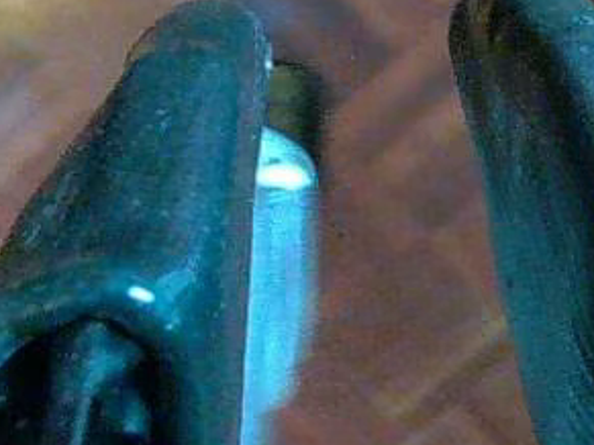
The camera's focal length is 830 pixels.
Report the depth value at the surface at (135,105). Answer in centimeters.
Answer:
6.8 centimeters
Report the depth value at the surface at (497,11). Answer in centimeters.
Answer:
8.2 centimeters
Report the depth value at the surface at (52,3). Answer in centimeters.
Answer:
63.3 centimeters
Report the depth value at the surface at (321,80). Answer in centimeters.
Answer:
65.1 centimeters
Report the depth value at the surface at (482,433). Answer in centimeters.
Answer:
75.5 centimeters
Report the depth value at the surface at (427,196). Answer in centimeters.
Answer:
68.1 centimeters
